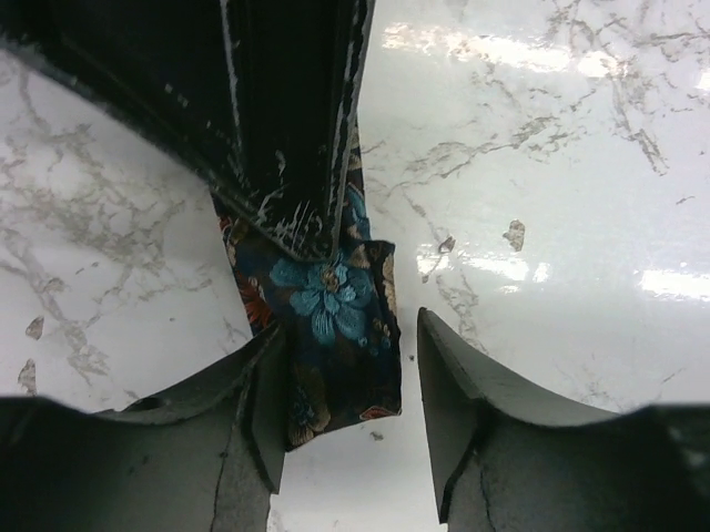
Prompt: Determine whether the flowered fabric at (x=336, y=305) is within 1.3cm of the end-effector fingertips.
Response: No

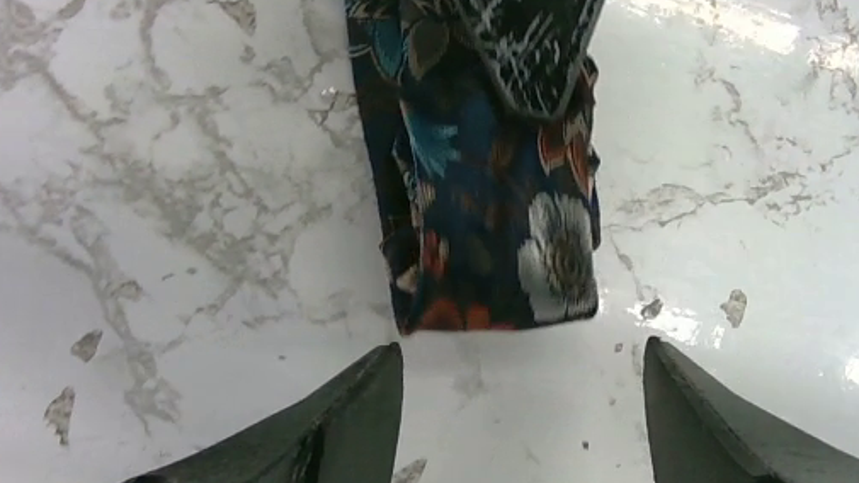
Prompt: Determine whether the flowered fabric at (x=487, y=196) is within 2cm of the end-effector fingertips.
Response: No

